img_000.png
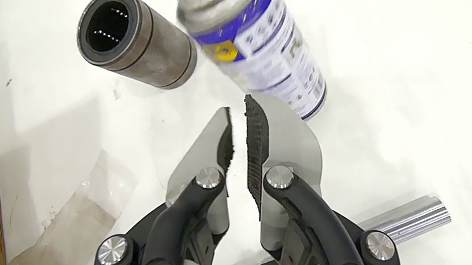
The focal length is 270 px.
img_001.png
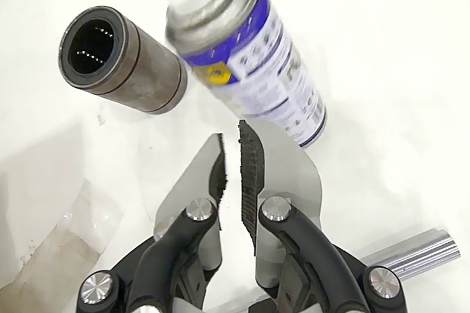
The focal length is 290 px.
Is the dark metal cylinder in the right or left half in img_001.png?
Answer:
left
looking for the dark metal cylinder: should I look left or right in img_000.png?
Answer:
left
